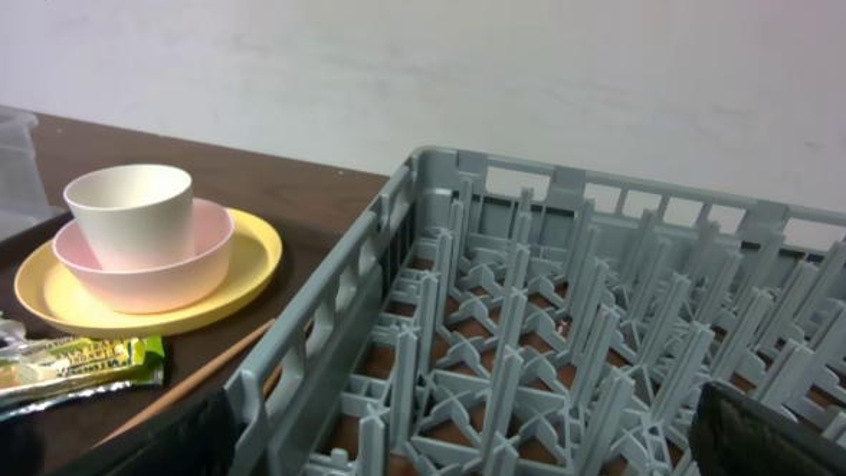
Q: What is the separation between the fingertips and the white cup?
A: I'd put it at 12.0 inches.
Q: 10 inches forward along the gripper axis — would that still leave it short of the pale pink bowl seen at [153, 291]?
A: No.
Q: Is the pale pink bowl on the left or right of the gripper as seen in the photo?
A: It's left for the pale pink bowl.
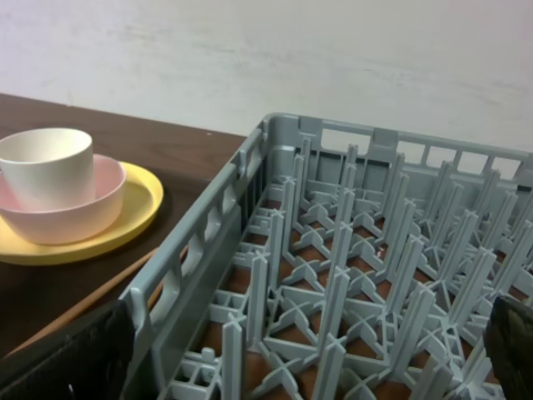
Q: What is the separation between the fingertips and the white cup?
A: I'd put it at 12.0 inches.
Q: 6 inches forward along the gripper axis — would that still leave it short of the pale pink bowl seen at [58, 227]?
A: Yes.
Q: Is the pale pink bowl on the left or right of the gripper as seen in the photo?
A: It's left for the pale pink bowl.
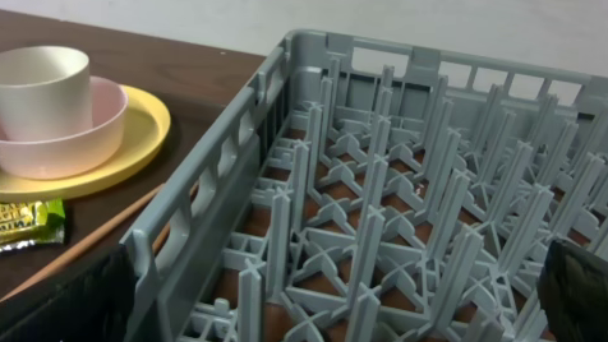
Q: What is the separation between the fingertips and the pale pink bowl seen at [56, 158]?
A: I'd put it at 12.4 inches.
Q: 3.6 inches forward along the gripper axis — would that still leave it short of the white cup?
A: Yes.
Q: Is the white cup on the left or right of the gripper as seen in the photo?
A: It's left for the white cup.
